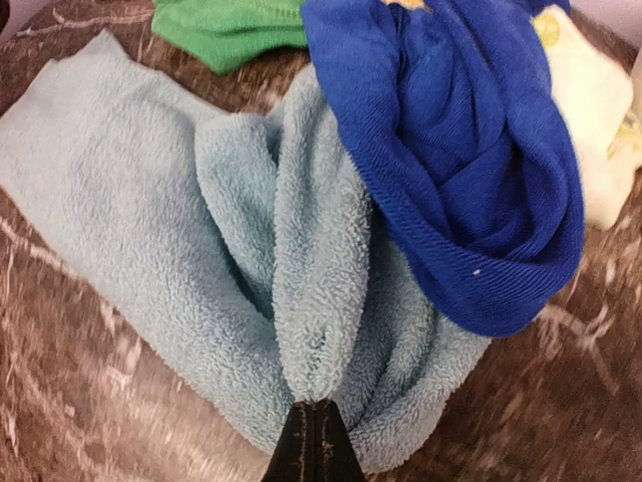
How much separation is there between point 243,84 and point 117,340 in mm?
180

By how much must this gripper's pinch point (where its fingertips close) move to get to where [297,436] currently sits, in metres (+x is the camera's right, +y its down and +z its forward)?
(-0.004, -0.006, -0.021)

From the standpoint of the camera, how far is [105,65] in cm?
22.4

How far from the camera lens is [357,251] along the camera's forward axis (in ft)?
0.336

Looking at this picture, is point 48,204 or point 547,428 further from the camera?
point 48,204

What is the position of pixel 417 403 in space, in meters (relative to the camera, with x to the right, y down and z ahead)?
(0.038, 0.058, 0.111)

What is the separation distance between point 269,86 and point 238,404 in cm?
19.1

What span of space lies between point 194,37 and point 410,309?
228mm

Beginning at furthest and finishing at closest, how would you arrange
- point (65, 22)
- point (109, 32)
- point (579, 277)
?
point (65, 22)
point (109, 32)
point (579, 277)

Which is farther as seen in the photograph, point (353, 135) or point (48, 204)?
point (48, 204)

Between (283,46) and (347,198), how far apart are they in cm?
17.8

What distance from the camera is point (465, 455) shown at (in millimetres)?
136

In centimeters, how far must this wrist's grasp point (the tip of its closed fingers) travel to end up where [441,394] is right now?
5.3

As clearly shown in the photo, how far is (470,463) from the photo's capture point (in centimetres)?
13.5

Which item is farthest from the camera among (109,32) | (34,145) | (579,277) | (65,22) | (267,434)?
(65,22)

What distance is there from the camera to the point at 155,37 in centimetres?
24.5

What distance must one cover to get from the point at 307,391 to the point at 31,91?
358 mm

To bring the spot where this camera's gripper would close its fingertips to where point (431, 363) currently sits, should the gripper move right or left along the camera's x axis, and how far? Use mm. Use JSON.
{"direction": "right", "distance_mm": 46}

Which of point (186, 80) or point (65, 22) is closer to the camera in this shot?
point (186, 80)

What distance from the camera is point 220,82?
0.218 meters

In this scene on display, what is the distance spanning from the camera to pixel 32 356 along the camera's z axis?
0.528 ft

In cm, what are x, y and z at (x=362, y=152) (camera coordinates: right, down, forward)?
(1.6, -2.9, 10.7)

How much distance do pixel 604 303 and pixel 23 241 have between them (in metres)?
0.390

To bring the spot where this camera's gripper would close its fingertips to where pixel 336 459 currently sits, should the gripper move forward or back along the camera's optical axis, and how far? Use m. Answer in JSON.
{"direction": "back", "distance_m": 0.030}

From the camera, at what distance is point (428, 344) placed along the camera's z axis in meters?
0.126

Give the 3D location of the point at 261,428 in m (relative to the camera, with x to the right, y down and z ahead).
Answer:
(-0.017, 0.063, 0.103)

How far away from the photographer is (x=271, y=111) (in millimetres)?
195
